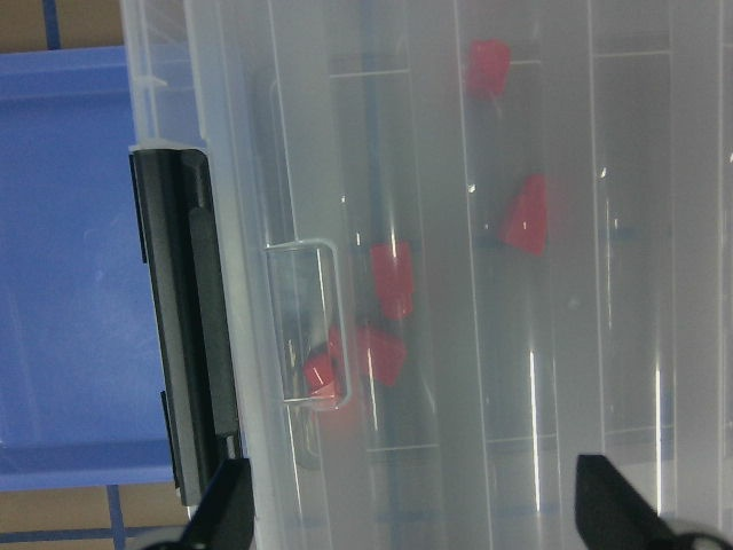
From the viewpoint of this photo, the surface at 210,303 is 26.6 centimeters away.
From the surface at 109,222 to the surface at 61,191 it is 4.4 centimeters.
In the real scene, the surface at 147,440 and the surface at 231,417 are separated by 21.7 centimeters, point to point.
